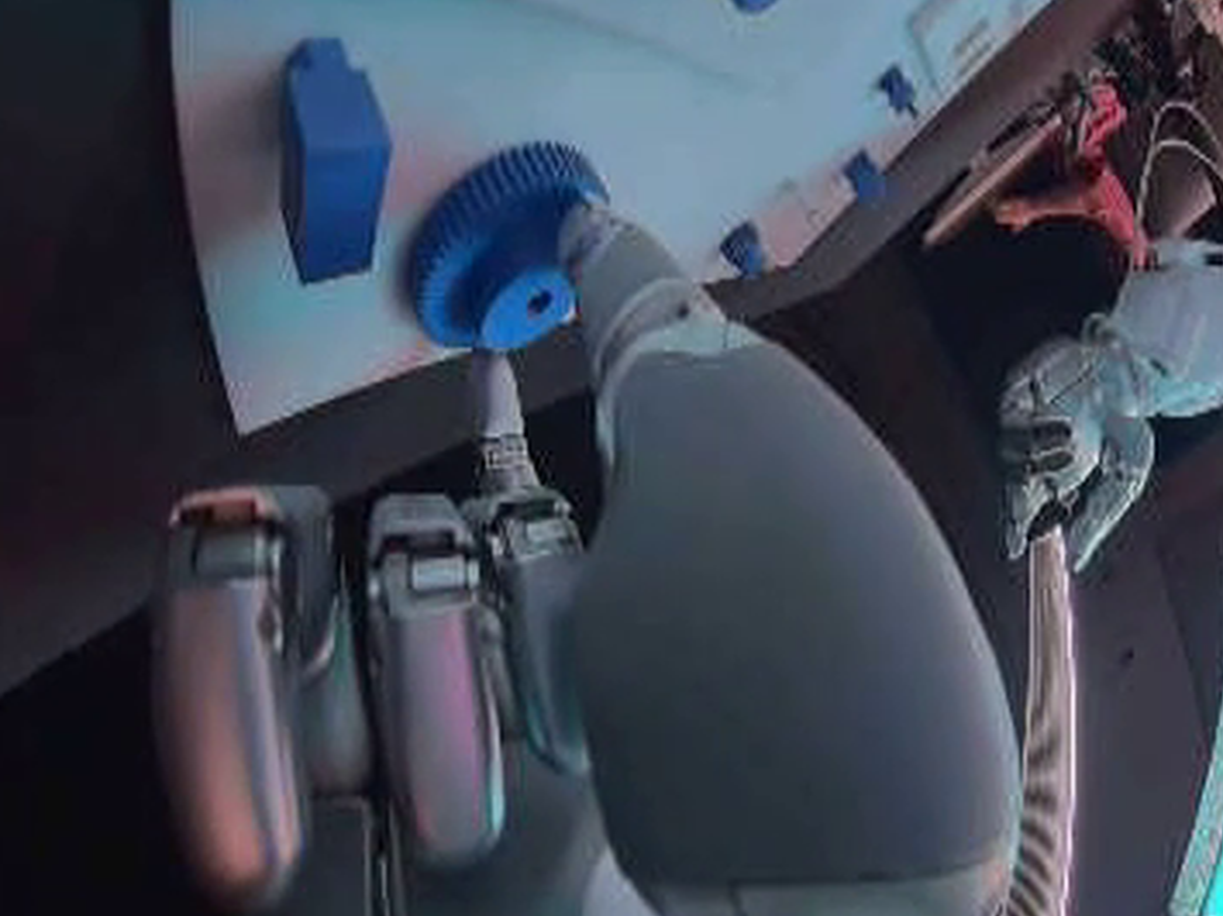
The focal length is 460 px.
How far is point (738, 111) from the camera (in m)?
0.142
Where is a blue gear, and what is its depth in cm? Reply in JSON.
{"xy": [484, 270], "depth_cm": 11.2}
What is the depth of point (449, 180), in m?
0.097
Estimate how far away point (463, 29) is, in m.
0.067
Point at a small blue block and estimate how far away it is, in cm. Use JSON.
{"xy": [335, 142], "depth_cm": 5.0}
